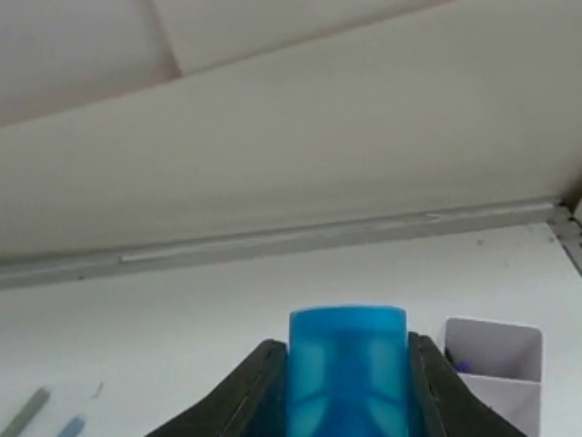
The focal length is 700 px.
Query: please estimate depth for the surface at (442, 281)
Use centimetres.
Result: 82.5
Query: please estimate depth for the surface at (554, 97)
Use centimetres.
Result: 80.8
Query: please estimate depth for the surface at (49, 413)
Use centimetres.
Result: 66.9
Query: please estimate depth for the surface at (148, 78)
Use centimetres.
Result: 68.0
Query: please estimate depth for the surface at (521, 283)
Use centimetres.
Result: 83.5
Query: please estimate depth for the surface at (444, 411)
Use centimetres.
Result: 9.6
